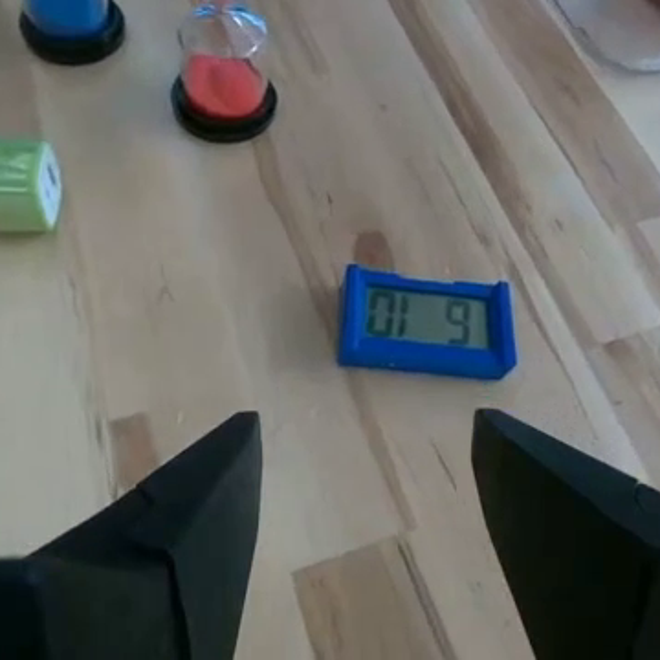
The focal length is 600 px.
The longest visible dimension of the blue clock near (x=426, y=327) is 6 centimeters.
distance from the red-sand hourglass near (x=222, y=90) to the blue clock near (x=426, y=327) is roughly 13 centimeters
